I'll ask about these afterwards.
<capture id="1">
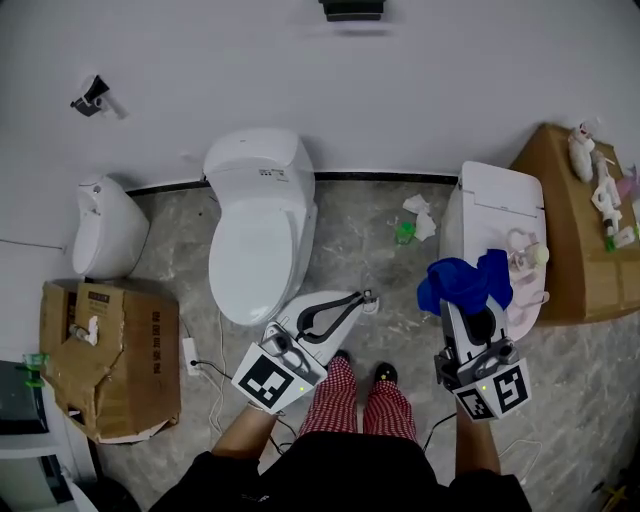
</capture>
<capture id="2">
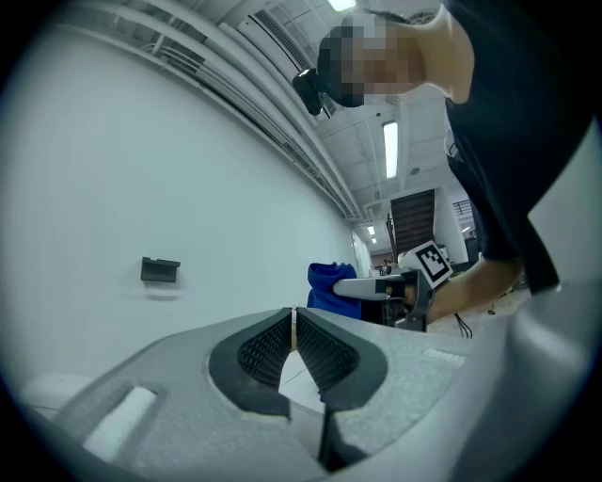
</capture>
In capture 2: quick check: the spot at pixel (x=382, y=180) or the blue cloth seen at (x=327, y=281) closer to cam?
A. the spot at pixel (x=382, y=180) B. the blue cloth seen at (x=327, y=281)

B

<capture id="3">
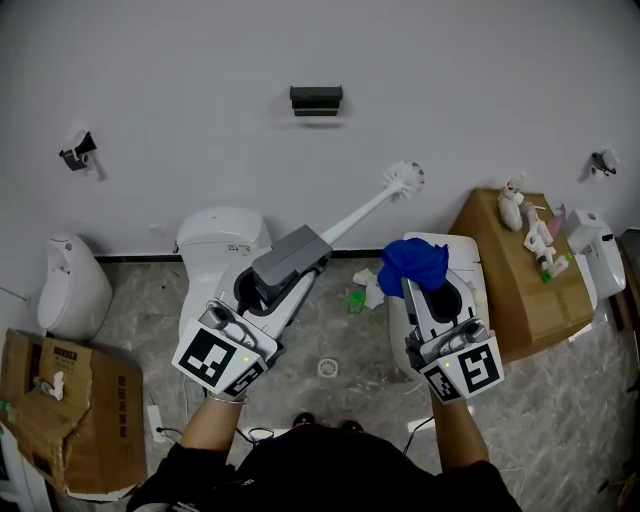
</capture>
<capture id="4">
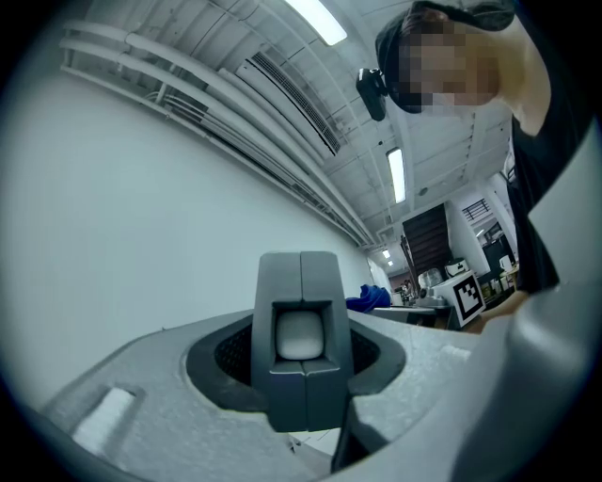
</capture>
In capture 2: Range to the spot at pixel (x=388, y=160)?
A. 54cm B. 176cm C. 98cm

B

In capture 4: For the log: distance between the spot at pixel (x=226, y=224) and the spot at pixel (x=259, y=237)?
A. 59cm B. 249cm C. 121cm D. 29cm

D

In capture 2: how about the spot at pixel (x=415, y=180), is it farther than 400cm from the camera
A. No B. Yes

A

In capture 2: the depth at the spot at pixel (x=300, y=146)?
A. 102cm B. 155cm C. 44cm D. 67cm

B

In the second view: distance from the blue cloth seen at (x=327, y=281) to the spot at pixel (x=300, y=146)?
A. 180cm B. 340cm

A

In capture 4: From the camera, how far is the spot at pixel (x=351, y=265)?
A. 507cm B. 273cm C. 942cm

B

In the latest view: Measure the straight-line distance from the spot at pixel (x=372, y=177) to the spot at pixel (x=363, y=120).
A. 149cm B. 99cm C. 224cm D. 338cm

B

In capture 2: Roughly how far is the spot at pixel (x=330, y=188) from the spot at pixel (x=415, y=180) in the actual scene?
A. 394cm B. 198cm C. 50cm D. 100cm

B

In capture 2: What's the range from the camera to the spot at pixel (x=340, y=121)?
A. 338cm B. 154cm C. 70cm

B

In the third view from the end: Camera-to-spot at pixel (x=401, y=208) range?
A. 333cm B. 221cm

A

